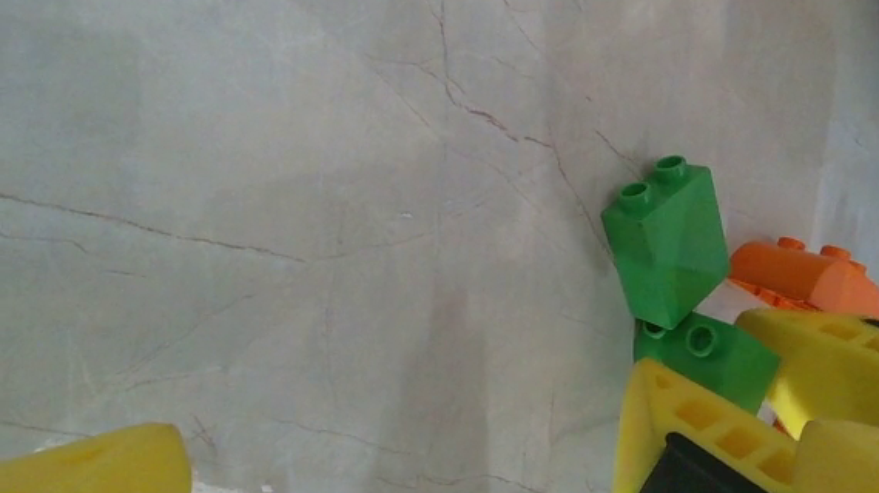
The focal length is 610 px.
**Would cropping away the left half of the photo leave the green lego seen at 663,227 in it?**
yes

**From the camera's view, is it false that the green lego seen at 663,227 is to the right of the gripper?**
no

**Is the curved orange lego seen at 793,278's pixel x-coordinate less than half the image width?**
no

